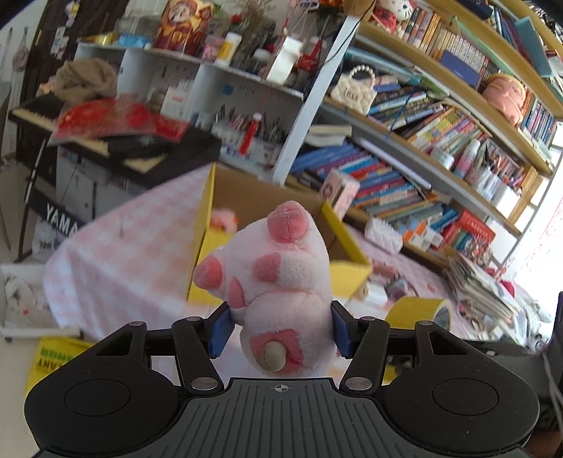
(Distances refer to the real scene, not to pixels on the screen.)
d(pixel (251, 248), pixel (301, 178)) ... 73 centimetres.
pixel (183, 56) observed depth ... 71 centimetres.
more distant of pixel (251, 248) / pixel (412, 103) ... Pixel (412, 103).
